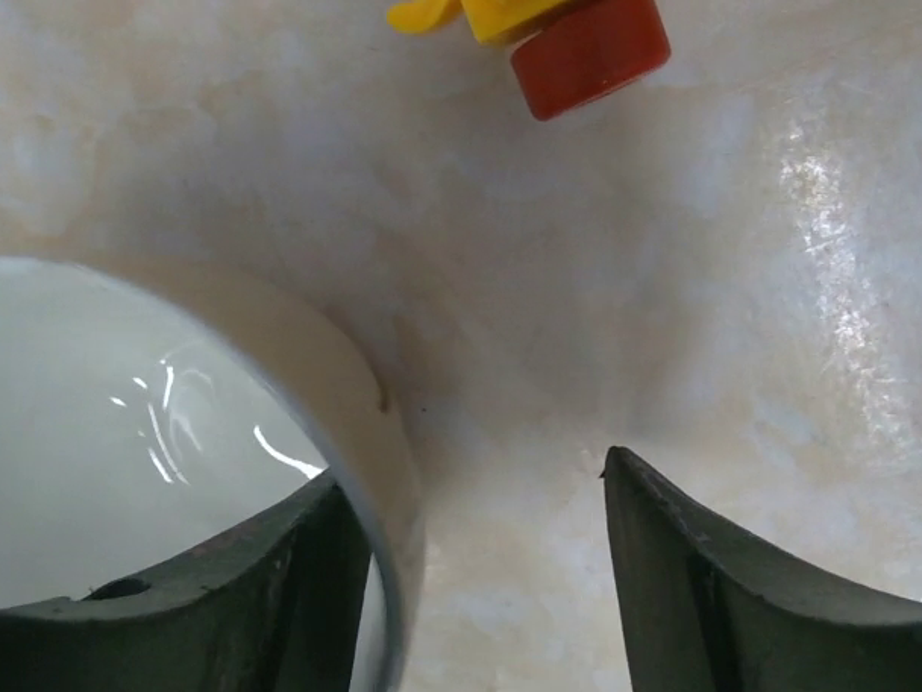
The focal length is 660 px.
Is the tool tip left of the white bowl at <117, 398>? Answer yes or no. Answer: no
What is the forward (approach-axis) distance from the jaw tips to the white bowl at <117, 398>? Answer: 0.015 metres
